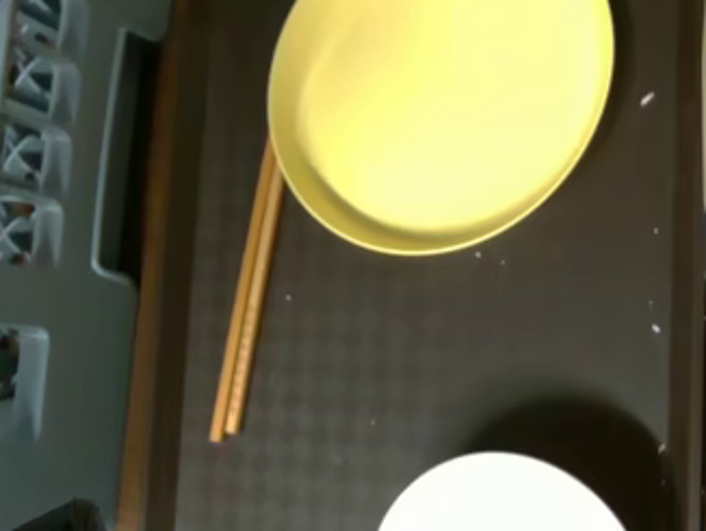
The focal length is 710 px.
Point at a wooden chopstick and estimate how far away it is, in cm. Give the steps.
Position in the image: (228, 408)
Edges: (224, 436), (274, 159)
Size in pixels = √((274 - 224)² + (436 - 159)²) = 281 px
True size ≈ 15.8 cm
Depth = focal length × true size / size in pixels = 710 × 15.8 / 281 = 39.9 cm
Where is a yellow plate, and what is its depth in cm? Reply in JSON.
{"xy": [440, 74], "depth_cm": 36.5}
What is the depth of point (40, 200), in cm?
37.6
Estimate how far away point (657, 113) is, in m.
0.33
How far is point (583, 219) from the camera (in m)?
0.33
